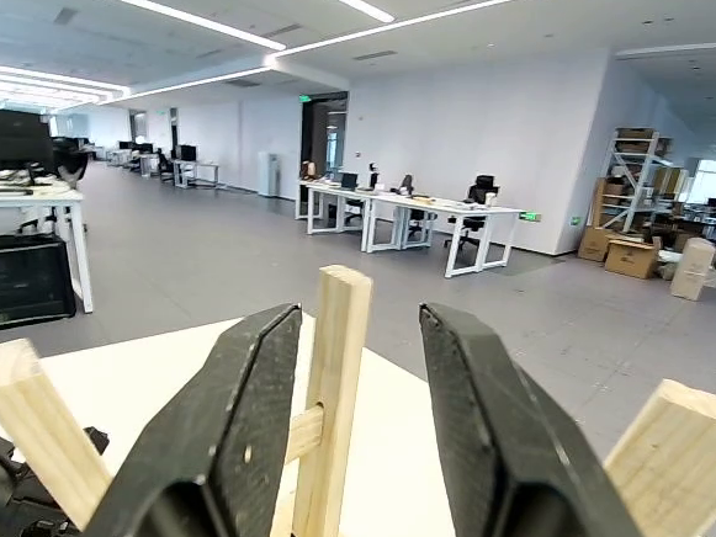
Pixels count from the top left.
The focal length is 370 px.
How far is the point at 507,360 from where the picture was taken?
Roughly 6.5 centimeters from the viewpoint.

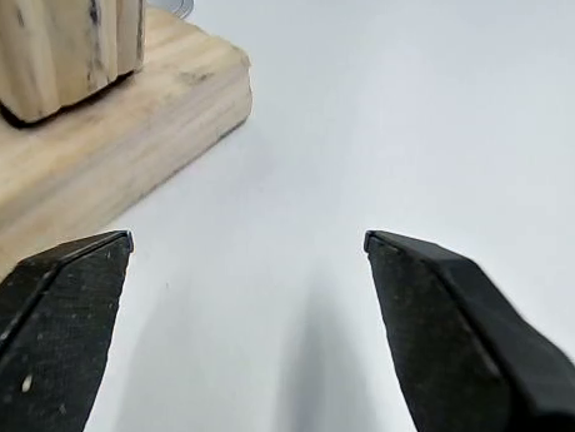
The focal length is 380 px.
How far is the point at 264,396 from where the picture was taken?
Roughly 9.6 centimeters from the viewpoint.

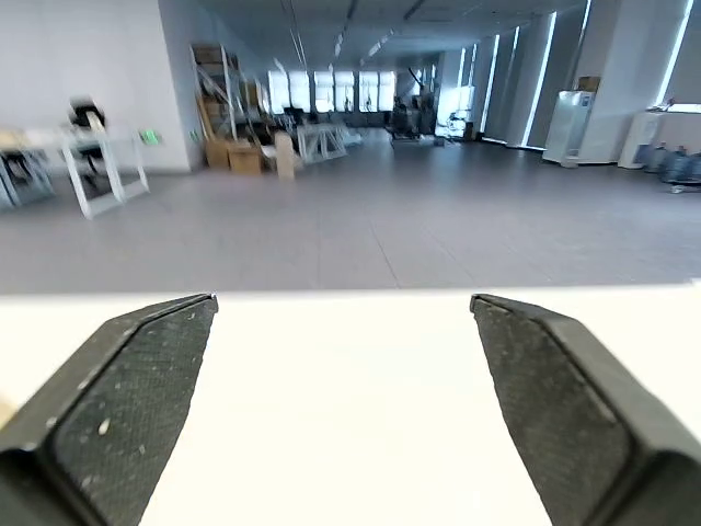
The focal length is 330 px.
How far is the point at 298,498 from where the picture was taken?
Roughly 22.3 centimeters from the viewpoint.

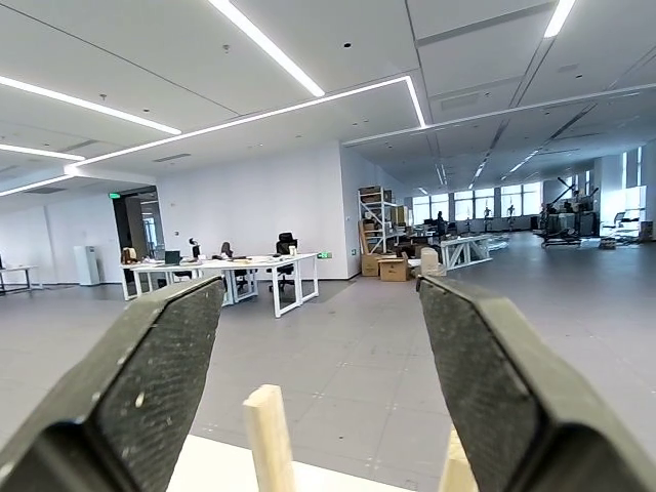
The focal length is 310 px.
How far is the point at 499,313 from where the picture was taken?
Roughly 6.6 centimeters from the viewpoint.

